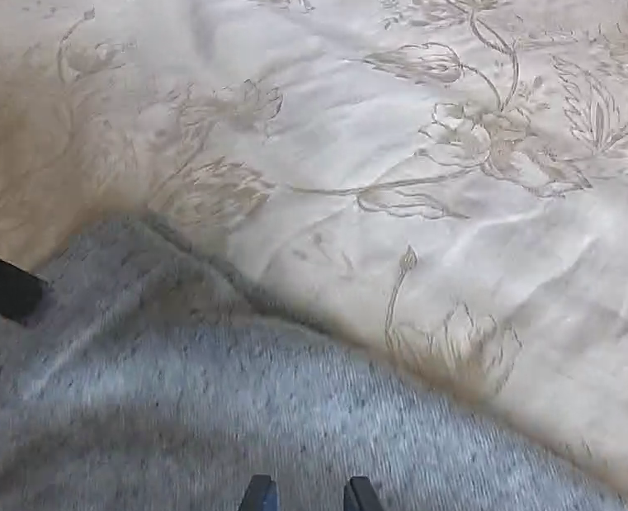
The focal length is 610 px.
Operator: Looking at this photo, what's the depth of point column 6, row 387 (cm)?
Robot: 24.7 centimeters
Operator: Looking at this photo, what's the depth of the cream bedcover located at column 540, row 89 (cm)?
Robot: 35.4 centimeters
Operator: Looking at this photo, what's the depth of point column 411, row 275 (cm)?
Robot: 27.7 centimeters
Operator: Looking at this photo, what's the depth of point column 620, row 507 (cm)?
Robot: 19.6 centimeters
